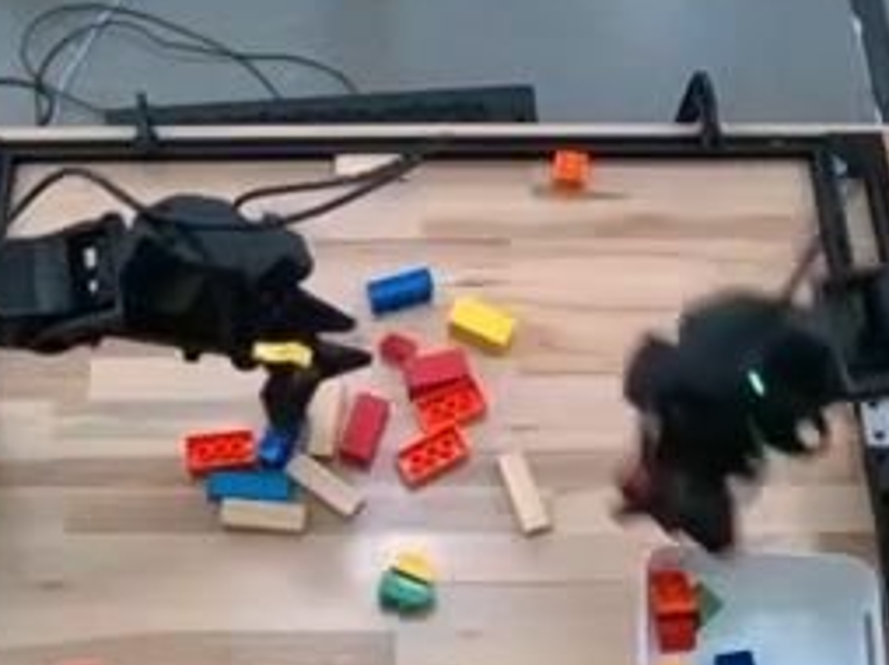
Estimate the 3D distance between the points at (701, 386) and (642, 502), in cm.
10.1
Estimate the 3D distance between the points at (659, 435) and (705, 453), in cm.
6.3
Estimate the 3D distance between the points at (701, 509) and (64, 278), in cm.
44.0
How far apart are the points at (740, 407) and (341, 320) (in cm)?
33.0
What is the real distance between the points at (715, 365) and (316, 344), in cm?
29.4
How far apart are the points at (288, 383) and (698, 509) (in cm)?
28.6
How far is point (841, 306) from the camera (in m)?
0.670
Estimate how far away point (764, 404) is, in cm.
71.6
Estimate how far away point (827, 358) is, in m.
0.665
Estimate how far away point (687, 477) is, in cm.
70.9
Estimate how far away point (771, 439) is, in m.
0.728
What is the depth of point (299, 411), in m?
0.795
